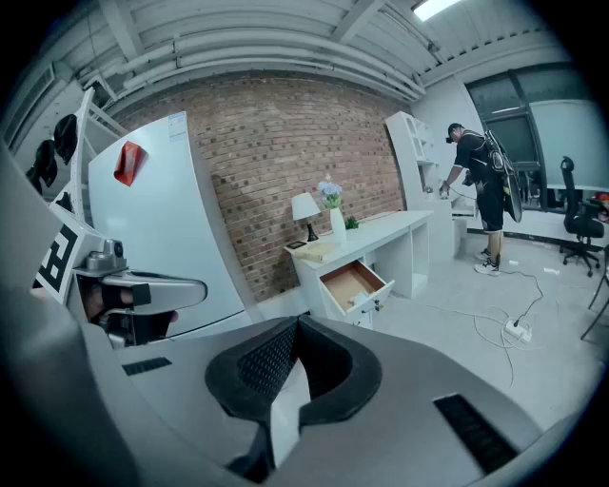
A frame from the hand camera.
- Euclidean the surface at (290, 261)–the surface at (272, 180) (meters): 0.692
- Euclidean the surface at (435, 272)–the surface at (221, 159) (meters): 2.346
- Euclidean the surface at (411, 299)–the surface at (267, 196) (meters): 1.551
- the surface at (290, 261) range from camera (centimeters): 123.2
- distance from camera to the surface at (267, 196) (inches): 43.2
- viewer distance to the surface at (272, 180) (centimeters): 109.3
